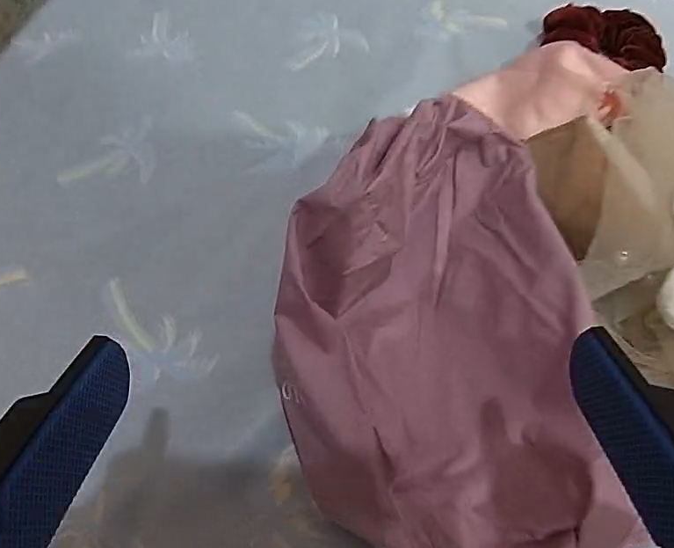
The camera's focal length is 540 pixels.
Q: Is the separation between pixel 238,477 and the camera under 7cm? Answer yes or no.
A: no
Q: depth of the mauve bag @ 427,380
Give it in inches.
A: The depth is 5.9in.
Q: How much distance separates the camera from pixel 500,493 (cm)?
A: The camera is 13.4cm from pixel 500,493.
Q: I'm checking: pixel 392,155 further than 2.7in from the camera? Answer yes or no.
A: yes
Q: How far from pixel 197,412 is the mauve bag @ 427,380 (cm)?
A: Looks like 7.9cm.
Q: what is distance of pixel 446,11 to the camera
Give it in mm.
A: 287mm, roughly.
